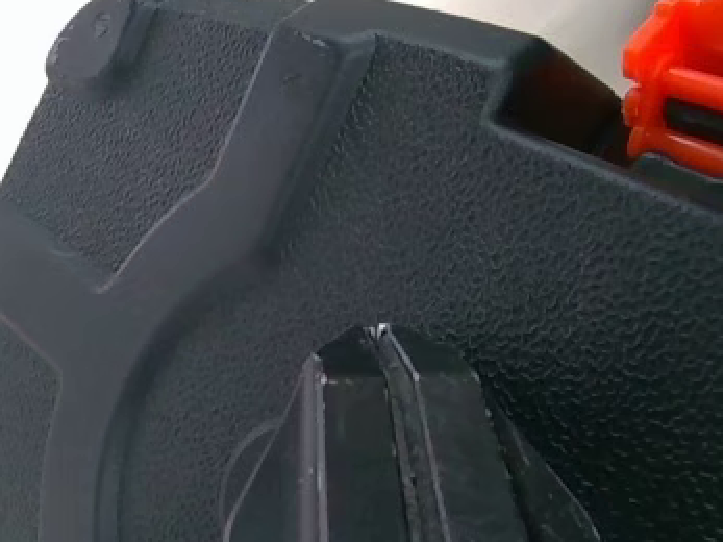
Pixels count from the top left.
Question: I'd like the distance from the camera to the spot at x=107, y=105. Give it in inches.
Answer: 5.3 inches.

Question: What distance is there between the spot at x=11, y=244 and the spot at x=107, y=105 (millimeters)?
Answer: 28 millimeters.

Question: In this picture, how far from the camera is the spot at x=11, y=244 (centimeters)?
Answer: 12.8 centimeters.

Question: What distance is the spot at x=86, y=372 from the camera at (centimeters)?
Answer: 11.8 centimeters.

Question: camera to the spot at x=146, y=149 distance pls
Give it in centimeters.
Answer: 12.7 centimeters.

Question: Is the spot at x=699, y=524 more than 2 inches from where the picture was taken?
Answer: Yep.

